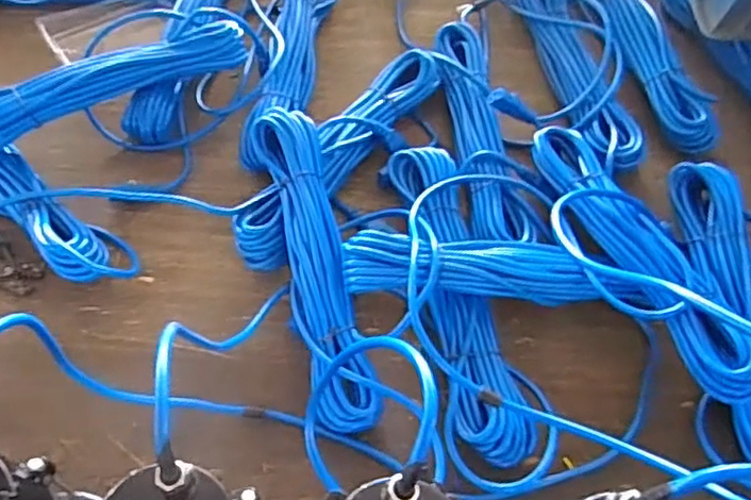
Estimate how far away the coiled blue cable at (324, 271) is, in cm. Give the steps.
Opposite edges: (275, 110), (355, 435)
Real size ≈ 33.4 cm
Size in pixels = √((355 − 275)² + (435 − 110)²) = 335 px
Focal length ≈ 680 px
Depth = focal length × real size / size in pixels = 680 × 33.4 / 335 = 67.8 cm
